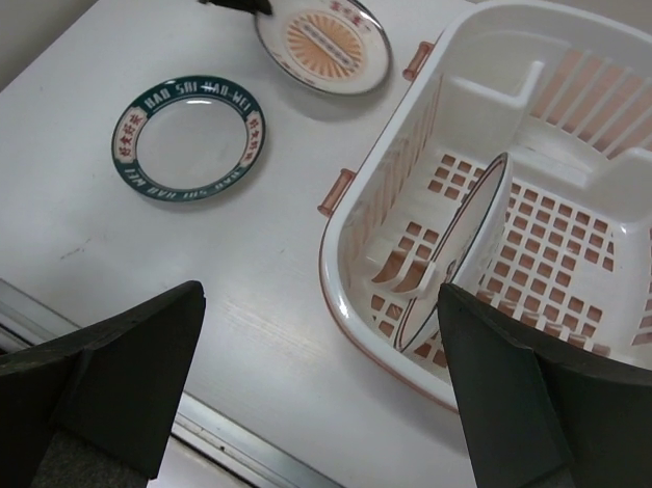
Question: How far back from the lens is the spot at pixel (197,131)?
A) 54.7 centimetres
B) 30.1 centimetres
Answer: A)

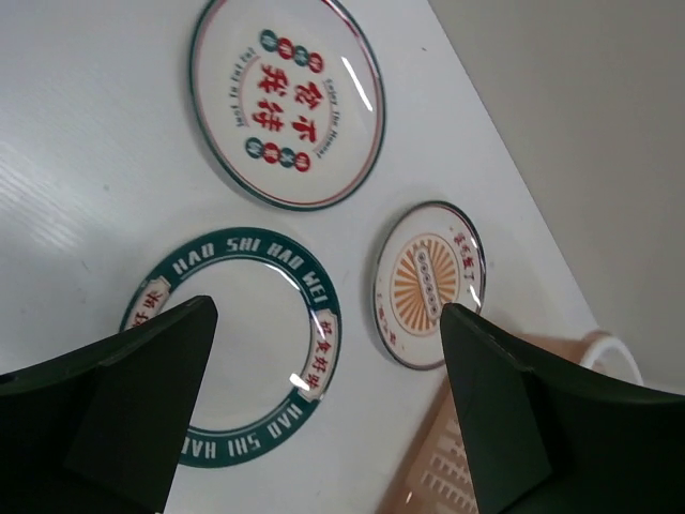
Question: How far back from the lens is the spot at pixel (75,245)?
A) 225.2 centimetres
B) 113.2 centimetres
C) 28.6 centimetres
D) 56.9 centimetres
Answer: C)

